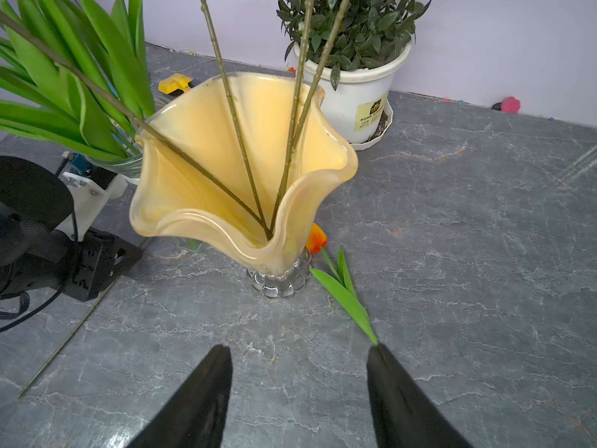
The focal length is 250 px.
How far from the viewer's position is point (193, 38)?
1.948 feet

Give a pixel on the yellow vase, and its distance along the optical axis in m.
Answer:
[204, 132], 0.199 m

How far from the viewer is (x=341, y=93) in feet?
1.136

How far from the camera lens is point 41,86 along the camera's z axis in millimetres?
200

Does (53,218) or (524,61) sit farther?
(524,61)

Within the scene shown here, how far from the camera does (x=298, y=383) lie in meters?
0.296

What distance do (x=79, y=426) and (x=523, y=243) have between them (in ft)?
1.976

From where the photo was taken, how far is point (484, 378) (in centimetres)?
29.0

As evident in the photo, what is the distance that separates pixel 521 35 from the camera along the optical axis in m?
0.394

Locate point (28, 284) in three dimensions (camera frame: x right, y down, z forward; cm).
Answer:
(-26.1, 5.4, 24.2)

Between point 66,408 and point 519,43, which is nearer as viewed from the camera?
point 66,408

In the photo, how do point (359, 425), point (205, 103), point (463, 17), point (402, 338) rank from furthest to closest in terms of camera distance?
point (463, 17) > point (402, 338) > point (359, 425) > point (205, 103)

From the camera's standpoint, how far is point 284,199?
13.4 centimetres

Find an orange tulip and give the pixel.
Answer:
(316, 237)

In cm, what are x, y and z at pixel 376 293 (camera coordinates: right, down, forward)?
(10.4, 8.6, 33.8)

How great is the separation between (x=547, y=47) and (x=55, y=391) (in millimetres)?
827

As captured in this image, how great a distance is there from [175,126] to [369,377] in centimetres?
18.9

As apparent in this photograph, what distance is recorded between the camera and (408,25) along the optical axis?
1.030 feet

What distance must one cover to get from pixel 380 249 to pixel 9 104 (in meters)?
0.399
